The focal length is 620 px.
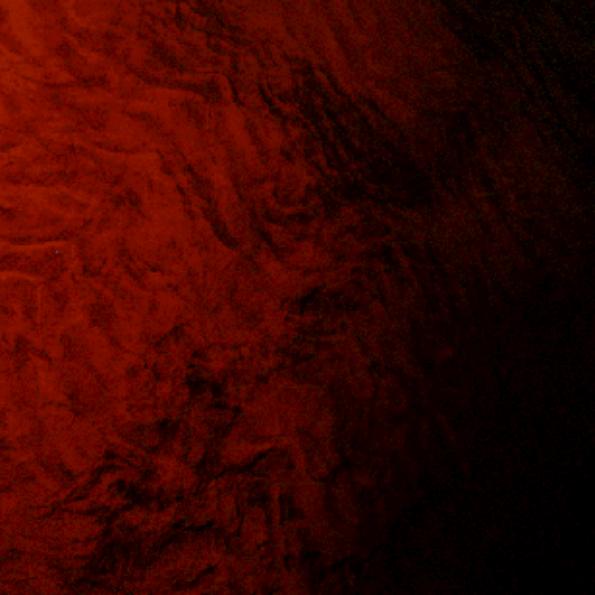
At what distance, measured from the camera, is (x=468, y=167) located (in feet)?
14.4

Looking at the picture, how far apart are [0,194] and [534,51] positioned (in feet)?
14.5

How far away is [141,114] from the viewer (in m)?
3.02

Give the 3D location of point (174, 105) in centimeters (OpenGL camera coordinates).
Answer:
(-65, 101, -314)

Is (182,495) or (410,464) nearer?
(182,495)

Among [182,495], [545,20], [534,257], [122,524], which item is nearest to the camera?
[122,524]

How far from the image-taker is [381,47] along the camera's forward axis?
166 inches

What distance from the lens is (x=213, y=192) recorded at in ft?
10.3

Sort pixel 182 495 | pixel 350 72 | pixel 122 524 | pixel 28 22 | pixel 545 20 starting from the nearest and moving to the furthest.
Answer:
pixel 122 524
pixel 182 495
pixel 28 22
pixel 350 72
pixel 545 20

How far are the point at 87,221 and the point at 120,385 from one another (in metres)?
0.76

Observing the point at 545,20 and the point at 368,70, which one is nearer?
the point at 368,70

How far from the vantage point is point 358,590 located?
300cm

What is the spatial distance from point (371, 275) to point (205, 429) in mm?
1374

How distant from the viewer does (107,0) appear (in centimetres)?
310

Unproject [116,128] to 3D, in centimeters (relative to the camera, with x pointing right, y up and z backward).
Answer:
(-90, 84, -294)

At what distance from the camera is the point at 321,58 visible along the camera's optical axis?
388 centimetres

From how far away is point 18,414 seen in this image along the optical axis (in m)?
2.33

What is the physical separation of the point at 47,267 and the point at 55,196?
13.4 inches

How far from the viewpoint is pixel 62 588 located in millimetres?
2271

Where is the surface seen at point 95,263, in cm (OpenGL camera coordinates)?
(-91, 16, -267)

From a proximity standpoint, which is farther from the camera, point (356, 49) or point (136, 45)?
point (356, 49)

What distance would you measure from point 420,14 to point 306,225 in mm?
2169

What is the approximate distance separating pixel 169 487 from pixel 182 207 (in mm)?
1319
